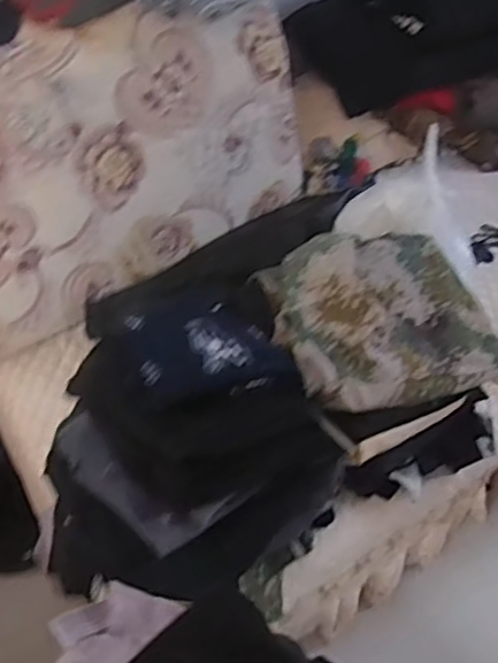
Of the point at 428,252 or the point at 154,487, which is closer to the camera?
the point at 154,487

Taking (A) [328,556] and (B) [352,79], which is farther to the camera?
(B) [352,79]

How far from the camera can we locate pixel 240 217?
1.24 metres

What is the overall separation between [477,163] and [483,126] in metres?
0.08

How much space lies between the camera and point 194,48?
1.06 meters

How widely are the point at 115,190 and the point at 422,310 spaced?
0.51 metres

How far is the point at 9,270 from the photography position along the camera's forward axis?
101.9 centimetres

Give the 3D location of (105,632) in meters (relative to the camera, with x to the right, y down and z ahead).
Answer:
(-0.084, 0.175, 0.396)

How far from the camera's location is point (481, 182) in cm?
142.5

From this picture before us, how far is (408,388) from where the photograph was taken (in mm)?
869

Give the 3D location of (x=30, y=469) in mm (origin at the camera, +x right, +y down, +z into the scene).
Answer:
(-343, 216, 1047)

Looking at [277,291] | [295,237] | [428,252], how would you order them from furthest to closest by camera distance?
[295,237] → [428,252] → [277,291]

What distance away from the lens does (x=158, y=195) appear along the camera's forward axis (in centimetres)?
111.4

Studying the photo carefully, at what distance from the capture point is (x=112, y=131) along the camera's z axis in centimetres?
103.4

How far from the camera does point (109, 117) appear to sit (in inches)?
40.31

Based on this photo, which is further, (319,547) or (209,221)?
(209,221)

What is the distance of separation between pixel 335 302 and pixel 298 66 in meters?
0.74

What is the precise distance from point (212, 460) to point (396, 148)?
0.94 m

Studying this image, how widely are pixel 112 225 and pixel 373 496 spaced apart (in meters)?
0.59

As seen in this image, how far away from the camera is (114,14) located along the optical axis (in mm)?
1020

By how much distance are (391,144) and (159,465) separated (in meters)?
0.97

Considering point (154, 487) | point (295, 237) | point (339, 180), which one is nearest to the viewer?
point (154, 487)

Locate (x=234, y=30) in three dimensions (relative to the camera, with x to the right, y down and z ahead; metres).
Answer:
(-0.024, -0.490, 1.077)
